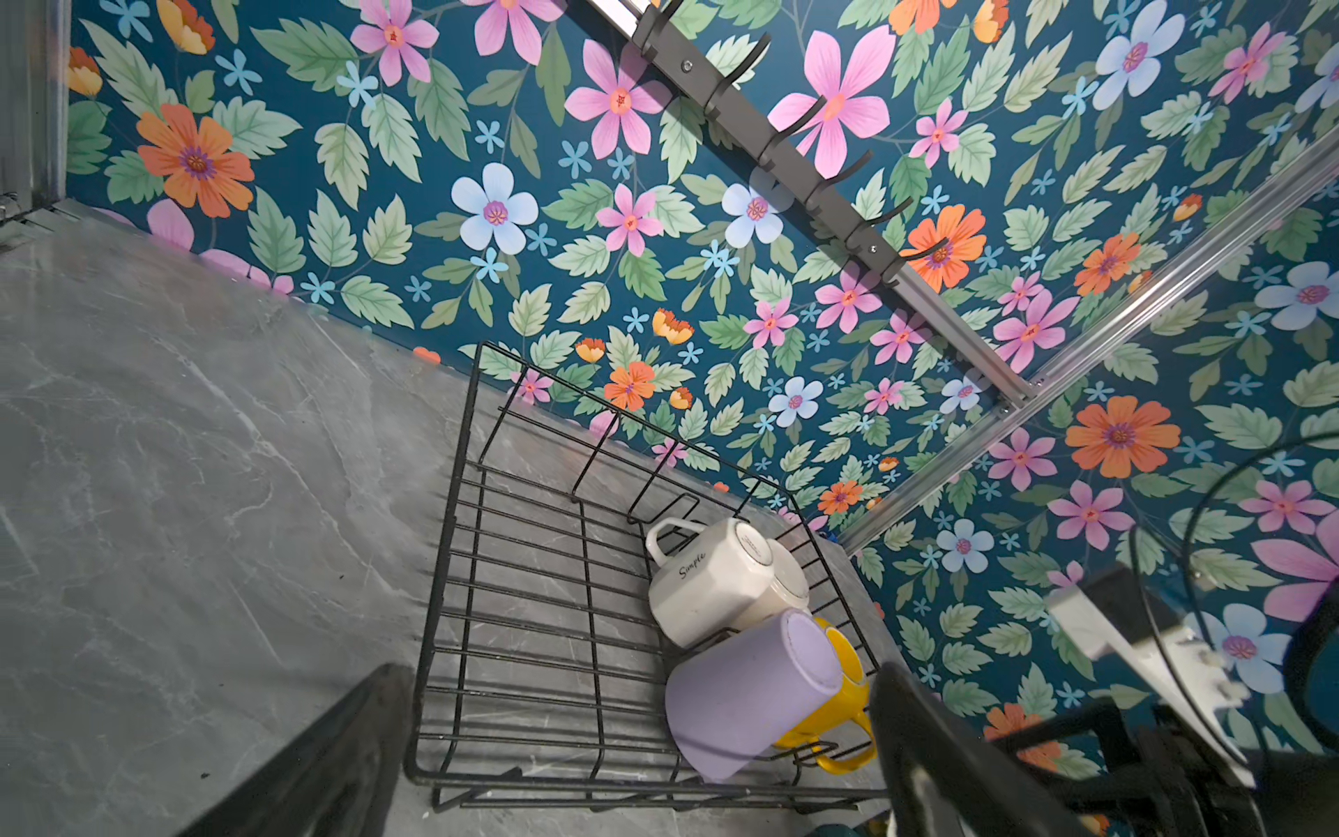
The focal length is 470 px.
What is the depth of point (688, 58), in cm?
42.1
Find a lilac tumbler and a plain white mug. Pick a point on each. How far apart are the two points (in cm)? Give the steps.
Lilac tumbler: at (755, 684), depth: about 34.2 cm
Plain white mug: at (708, 582), depth: about 41.9 cm
Gap across the image: about 5.1 cm
Depth gap = 41.9 - 34.2 = 7.7 cm
Total distance = sqrt(gap across the image^2 + depth gap^2) = sqrt(5.1^2 + 7.7^2) = 9.2 cm
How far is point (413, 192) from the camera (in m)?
0.483
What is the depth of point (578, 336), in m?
0.611
